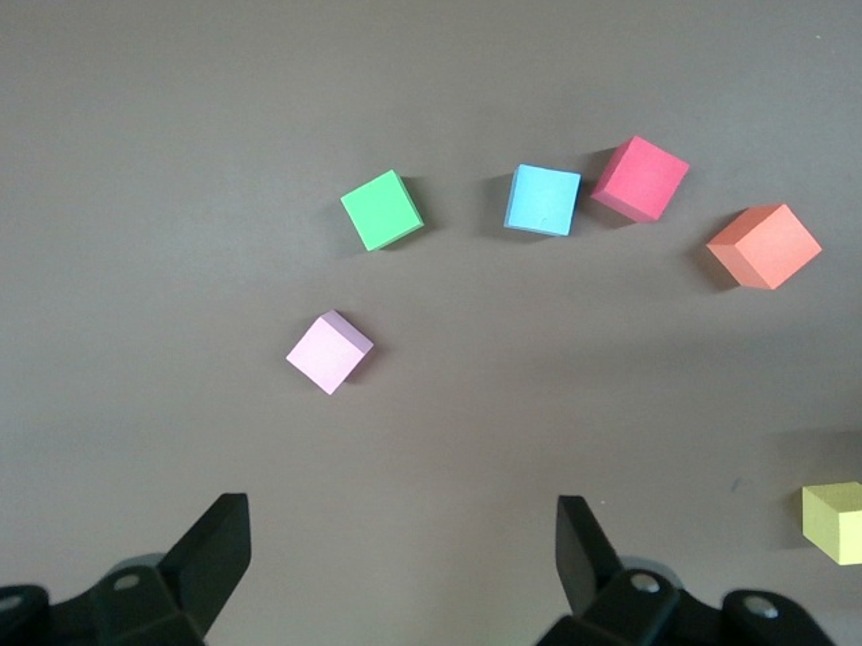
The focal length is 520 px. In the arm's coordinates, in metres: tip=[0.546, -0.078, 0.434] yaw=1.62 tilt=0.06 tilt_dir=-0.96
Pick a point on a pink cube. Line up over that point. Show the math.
Pink cube: at (330, 350)
Going straight down, the gripper lands at: (446, 336)
Gap right in the image ≈ -0.119 m
Gap up in the image ≈ -0.005 m
Image right, in the arm's axes = (cos(yaw), sin(yaw)) = (cos(1.62), sin(1.62)) = (-0.049, 0.999)
Image up, in the arm's axes = (-sin(yaw), cos(yaw)) = (-0.999, -0.049)
Move = gap right × image right + gap up × image up = -0.119 × (-0.049, 0.999) + (-0.005) × (-0.999, -0.049) = (0.011, -0.119) m
Goal = tip + move = (0.546, -0.078) + (0.011, -0.119) = (0.557, -0.197) m
Distance to move = √(0.011² + (-0.119)²) = 0.120 m
Lined up before moving (within 0.02 m)? 0.120 ≥ 0.02, so no
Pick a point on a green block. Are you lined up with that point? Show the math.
Green block: at (380, 210)
Going straight down, the gripper lands at: (446, 336)
Gap right in the image ≈ -0.061 m
Gap up in the image ≈ 0.136 m
Image right, in the arm's axes = (cos(yaw), sin(yaw)) = (cos(1.62), sin(1.62)) = (-0.049, 0.999)
Image up, in the arm's axes = (-sin(yaw), cos(yaw)) = (-0.999, -0.049)
Move = gap right × image right + gap up × image up = -0.061 × (-0.049, 0.999) + 0.136 × (-0.999, -0.049) = (-0.133, -0.068) m
Goal = tip + move = (0.546, -0.078) + (-0.133, -0.068) = (0.413, -0.146) m
Distance to move = √((-0.133)² + (-0.068)²) = 0.149 m
Lined up (within 0.02 m)? 0.149 ≥ 0.02, so no
